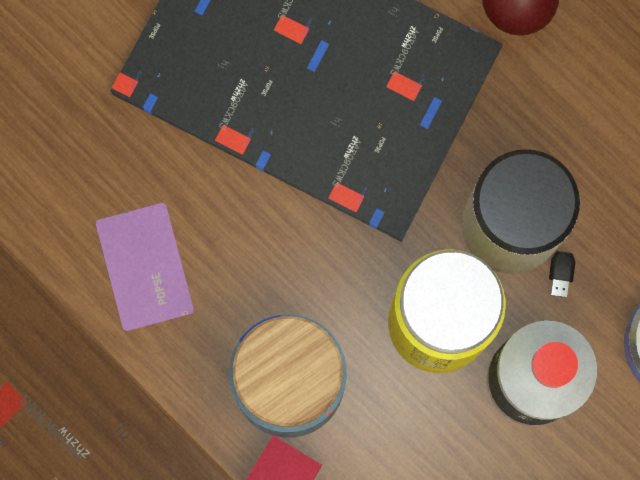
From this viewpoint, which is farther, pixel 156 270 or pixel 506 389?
pixel 156 270

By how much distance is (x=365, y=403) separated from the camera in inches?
57.86

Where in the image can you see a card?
(144,267)

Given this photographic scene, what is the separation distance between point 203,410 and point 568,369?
28.7cm

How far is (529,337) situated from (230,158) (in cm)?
27.7

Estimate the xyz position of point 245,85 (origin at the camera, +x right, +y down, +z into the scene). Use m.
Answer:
(-0.056, -0.115, 1.494)

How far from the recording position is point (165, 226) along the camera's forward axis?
1.49 metres

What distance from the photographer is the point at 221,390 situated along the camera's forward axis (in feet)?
4.82

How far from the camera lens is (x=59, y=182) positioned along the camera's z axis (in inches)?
58.75

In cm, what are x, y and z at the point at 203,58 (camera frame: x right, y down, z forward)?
(-8.7, -13.6, 149.6)

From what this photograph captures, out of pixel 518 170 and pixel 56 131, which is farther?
pixel 56 131

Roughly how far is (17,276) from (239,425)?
3.057 ft

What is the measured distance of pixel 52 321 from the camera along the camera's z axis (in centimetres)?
233.8

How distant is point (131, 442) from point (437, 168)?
93.3 cm

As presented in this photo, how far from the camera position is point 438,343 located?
4.377 ft

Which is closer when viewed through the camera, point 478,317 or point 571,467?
point 478,317

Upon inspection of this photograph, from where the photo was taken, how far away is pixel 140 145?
1.50m

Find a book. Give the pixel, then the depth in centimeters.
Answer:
[316, 92], 149.3 centimeters

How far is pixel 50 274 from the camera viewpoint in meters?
1.48
